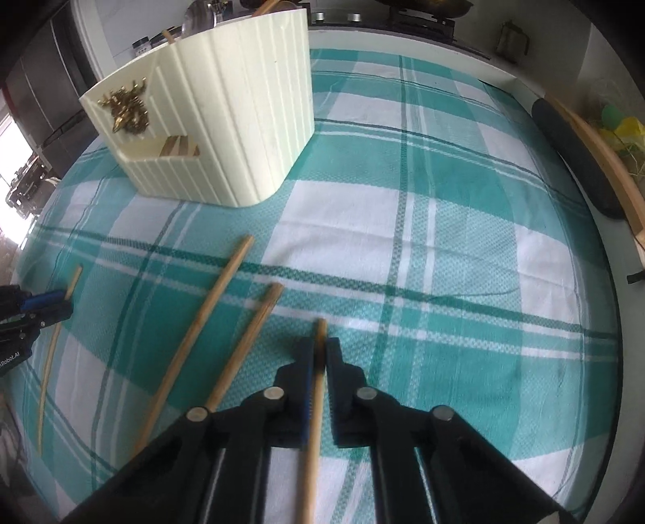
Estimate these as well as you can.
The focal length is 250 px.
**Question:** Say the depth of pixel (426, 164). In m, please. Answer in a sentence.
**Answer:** The distance between the lens and pixel (426, 164) is 0.181 m.

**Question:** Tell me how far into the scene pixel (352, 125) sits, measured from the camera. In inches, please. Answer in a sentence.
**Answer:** Measured from the camera, pixel (352, 125) is 8.2 in away.

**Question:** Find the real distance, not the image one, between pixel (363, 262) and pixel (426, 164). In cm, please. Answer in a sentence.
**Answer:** A string stretched from pixel (363, 262) to pixel (426, 164) would measure 11.6 cm.

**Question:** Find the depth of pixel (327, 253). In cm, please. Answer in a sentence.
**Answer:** The range from the camera to pixel (327, 253) is 14.9 cm.

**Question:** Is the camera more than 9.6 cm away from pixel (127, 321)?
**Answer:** yes

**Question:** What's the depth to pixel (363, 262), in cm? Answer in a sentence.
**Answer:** Pixel (363, 262) is at a depth of 14.5 cm.

